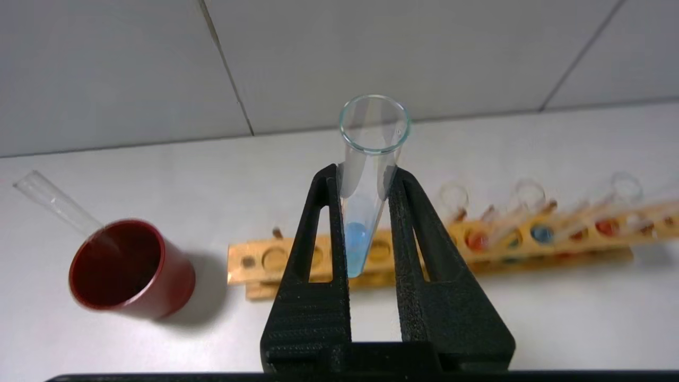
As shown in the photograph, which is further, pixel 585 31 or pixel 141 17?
pixel 585 31

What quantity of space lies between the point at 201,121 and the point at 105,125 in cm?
12.1

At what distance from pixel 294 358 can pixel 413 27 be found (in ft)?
1.150

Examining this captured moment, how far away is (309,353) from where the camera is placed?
0.068m

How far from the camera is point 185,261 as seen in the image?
359mm

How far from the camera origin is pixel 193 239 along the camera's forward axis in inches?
15.92

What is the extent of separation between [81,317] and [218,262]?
152 millimetres

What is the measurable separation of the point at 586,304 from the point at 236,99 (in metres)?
0.454

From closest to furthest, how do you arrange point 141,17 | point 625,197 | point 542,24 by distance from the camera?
point 141,17 < point 542,24 < point 625,197

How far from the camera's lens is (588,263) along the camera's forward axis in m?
0.381

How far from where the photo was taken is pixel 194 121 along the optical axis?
442 mm

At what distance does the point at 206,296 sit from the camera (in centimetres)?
37.1

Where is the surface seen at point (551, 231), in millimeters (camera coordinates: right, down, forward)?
(197, 39, 310)

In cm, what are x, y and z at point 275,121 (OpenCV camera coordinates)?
(-8.1, -8.9, 45.8)

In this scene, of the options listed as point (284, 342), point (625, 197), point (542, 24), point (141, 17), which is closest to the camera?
point (284, 342)

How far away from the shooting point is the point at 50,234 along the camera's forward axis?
1.354 ft

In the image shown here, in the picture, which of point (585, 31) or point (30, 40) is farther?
point (585, 31)

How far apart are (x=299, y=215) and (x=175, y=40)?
0.227 metres

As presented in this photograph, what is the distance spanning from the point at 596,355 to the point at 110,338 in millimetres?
494

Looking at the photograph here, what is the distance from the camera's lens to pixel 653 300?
359mm

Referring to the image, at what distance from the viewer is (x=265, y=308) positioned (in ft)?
1.194

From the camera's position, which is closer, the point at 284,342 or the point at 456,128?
the point at 284,342

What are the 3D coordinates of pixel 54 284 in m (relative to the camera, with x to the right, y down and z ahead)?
(-0.318, 0.109, 0.383)
